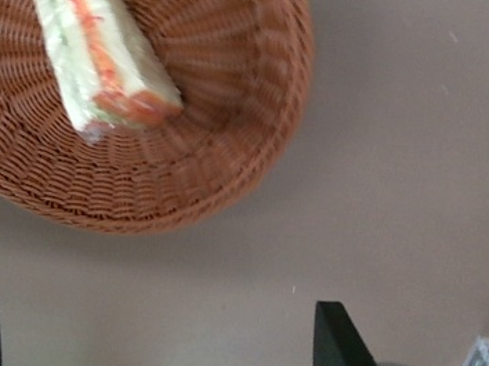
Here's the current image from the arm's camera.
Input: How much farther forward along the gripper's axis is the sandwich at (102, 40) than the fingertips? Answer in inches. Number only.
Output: 7.1
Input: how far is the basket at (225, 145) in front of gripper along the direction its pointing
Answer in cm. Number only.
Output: 27.2
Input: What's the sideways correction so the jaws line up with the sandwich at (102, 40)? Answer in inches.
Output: 1.8 to the left
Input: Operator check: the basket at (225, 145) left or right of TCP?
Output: right
